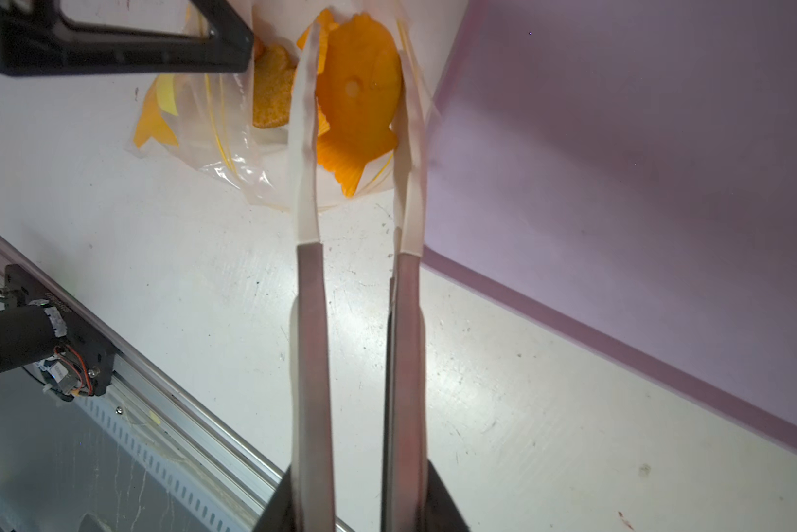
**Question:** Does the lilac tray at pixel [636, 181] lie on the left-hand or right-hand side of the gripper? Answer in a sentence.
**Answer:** To grasp the lilac tray at pixel [636, 181], the jaws have to slide right.

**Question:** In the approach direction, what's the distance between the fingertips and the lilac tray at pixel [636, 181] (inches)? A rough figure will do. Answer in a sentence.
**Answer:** The along-axis distance from the fingertips to the lilac tray at pixel [636, 181] works out to 5in.

